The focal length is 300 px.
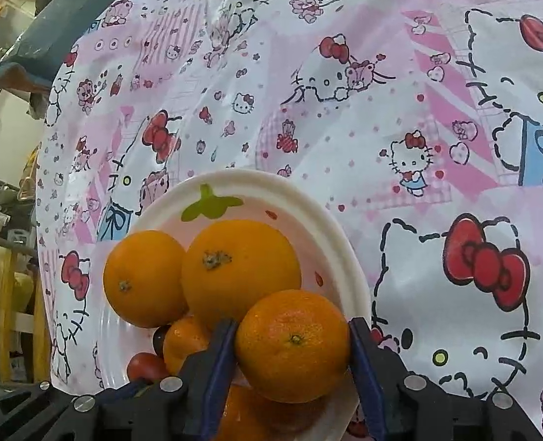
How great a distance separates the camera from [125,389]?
137 mm

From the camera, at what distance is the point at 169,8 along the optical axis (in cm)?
34.0

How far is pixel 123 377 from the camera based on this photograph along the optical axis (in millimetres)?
183

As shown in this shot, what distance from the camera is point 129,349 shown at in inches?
7.79

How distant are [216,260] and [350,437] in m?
0.107

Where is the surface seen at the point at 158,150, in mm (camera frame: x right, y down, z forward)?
(-100, -64, 253)

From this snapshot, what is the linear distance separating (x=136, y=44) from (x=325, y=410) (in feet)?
1.469

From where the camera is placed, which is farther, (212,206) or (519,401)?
(212,206)

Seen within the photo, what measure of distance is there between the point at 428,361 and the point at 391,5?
24.6 centimetres

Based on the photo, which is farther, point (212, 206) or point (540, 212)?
point (212, 206)

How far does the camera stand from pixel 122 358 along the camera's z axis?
192 millimetres

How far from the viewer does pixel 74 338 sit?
227 millimetres

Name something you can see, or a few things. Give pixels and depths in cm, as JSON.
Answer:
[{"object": "tablecloth", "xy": [500, 145], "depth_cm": 11.7}, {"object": "mandarin", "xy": [292, 346], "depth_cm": 9.5}]

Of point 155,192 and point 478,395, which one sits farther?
point 155,192

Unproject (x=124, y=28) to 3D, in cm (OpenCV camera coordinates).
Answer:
(-21.7, -28.6, 34.0)

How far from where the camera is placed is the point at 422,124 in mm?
147

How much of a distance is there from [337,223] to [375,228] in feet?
0.067

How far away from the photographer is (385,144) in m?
0.158
